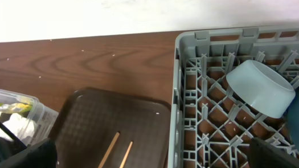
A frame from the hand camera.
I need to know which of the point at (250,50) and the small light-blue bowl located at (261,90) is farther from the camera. The point at (250,50) sits farther back.
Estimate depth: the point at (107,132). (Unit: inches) 17.6 inches.
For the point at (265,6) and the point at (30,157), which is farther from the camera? I'd go with the point at (265,6).
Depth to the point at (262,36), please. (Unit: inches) Roughly 15.1 inches from the viewpoint.
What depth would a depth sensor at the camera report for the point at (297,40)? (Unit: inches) 14.3 inches.
